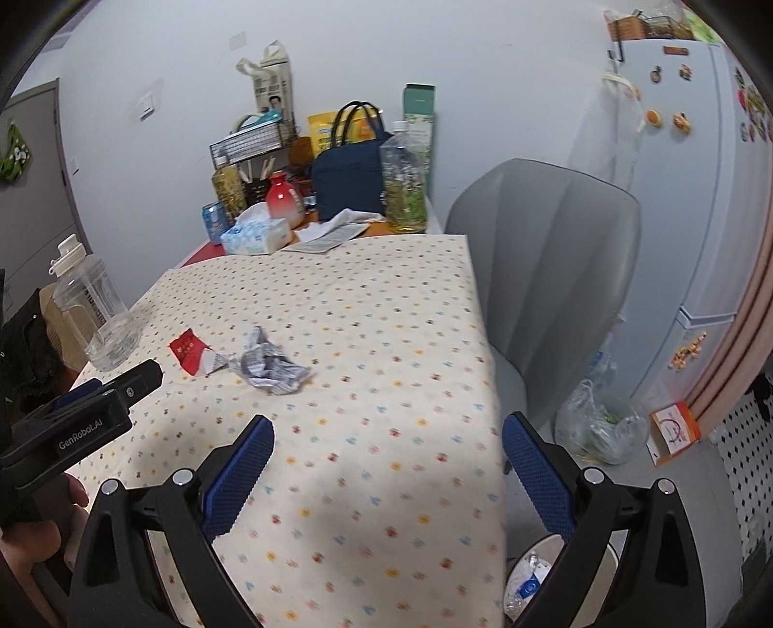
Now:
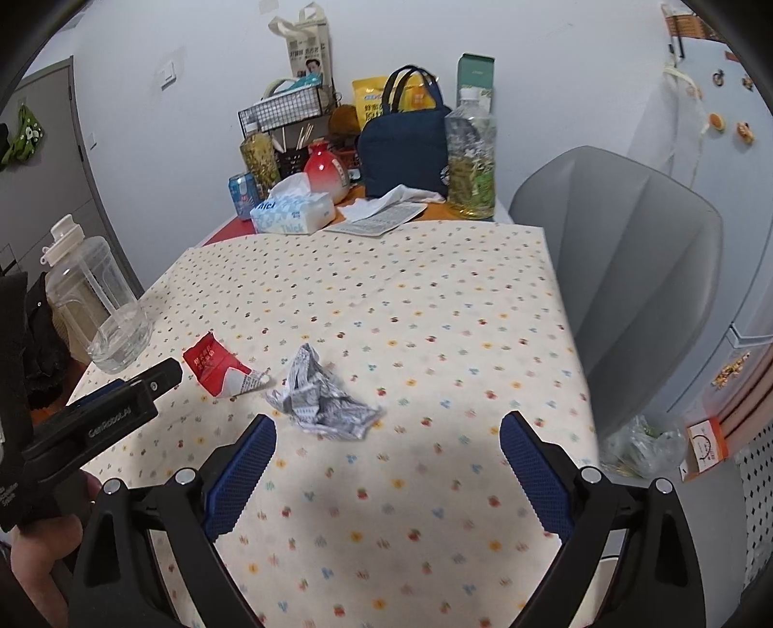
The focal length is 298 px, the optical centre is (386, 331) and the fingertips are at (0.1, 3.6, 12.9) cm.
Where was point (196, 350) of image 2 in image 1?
[179, 341]
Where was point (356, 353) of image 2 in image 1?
[299, 338]
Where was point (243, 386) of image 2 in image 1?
[215, 363]
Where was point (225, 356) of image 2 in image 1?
[202, 347]
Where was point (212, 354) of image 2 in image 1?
[192, 346]
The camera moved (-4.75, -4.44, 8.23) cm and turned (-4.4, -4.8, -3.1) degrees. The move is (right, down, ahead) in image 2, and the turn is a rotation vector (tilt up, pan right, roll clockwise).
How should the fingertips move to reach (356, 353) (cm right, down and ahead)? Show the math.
Match in image 1: (299, 338)
Lens distortion: small
Corrected for the turn = (299, 338) rotated by (4.4, 4.8, 3.1) degrees = (326, 311)
Shift in y = 311 − 353 = -42 px
Pixels from centre = 311 − 331 = -20 px
Depth = (focal length × move down − pixels from centre × move ahead) / shift = (298 × (-4.44) − (-20) × 8.23) / (-42) = (-1323.12 − (-164.6)) / (-42) = -1158.52 / (-42) = 27.6 cm
Right of the camera = (x − centre x) × depth / focal length = (356 − 386) × 27.6 / 298 = -2.8 cm
Down from the camera = (y − centre y) × depth / focal length = (353 − 331) × 27.6 / 298 = 2.0 cm
From the fingertips = (right, down, depth) − fingertips = (-2.8, 2.0, 27.6) − (0.1, 3.6, 12.9) = (-2.9, -1.6, 14.7) cm
Between the fingers? no
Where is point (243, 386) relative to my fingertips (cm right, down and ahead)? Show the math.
Match in image 1: (215, 363)
Lens distortion: large, but it has little effect on this depth
Corrected for the turn = (215, 363) rotated by (4.4, 4.8, 3.1) degrees = (247, 331)
Shift in y = 331 − 386 = -55 px
Pixels from centre = 331 − 331 = 0 px
Depth = (focal length × move down − pixels from centre × move ahead) / shift = (298 × (-4.44) − 0 × 8.23) / (-55) = (-1323.12 − 0) / (-55) = -1323.12 / (-55) = 24.1 cm
Right of the camera ≈ -12.8 cm
Down from the camera ≈ 4.9 cm
From the fingertips = (right, down, depth) − fingertips = (-12.8, 4.9, 24.1) − (0.1, 3.6, 12.9) = (-12.9, 1.3, 11.2) cm
Between the fingers? no
